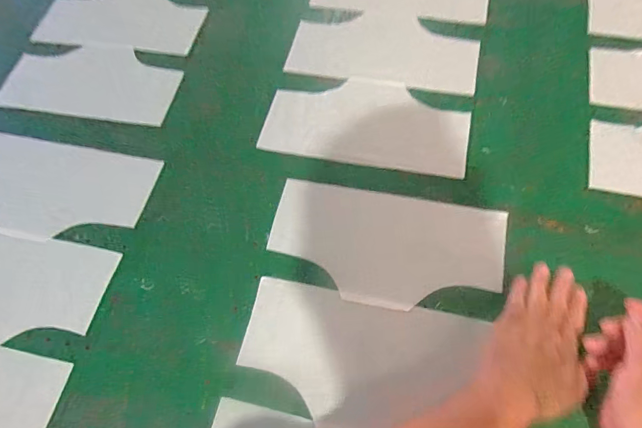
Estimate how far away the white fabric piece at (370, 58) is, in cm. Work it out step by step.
Edges: (293, 39), (478, 63)
True span ≈ 33.0 cm
Span in pixels = √((478 − 293)² + (63 − 39)²) = 187 px
Focal length ≈ 390 px
Depth = focal length × true span ÷ span in pixels = 390 × 33.0 ÷ 187 = 68.8 cm
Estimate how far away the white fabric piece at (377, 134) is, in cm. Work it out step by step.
Edges: (269, 107), (469, 135)
True span ≈ 32.6 cm
Span in pixels = √((469 − 269)² + (135 − 107)²) = 202 px
Depth = focal length × true span ÷ span in pixels = 390 × 32.6 ÷ 202 = 62.9 cm
